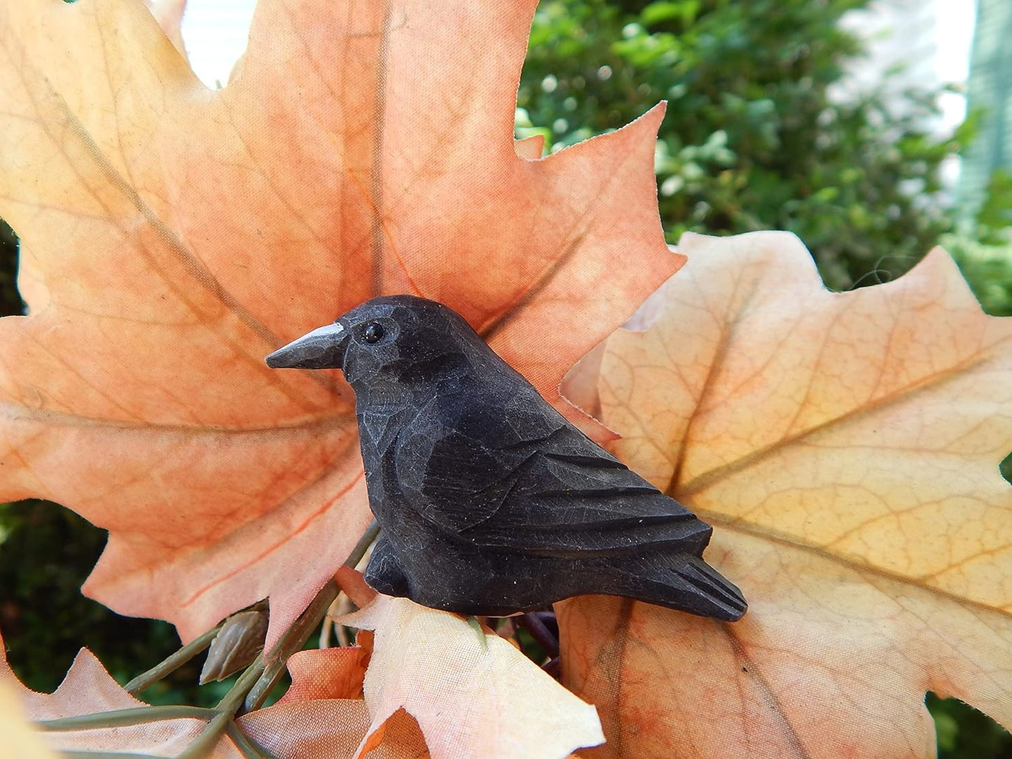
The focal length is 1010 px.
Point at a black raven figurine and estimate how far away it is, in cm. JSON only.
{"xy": [497, 477], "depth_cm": 9.5}
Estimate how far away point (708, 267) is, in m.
0.12
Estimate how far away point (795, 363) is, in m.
0.11
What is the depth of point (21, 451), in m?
0.11
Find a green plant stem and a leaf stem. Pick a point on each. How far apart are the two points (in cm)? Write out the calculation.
Green plant stem: at (304, 627), depth ~ 11.3 cm
Leaf stem: at (125, 717), depth ~ 9.8 cm
Difference across the image ~ 1.6 cm
Depth difference = 11.3 - 9.8 = 1.5 cm
Total distance = sqrt(difference across the image**2 + depth difference**2) = sqrt(1.6**2 + 1.5**2) = 2.2 cm
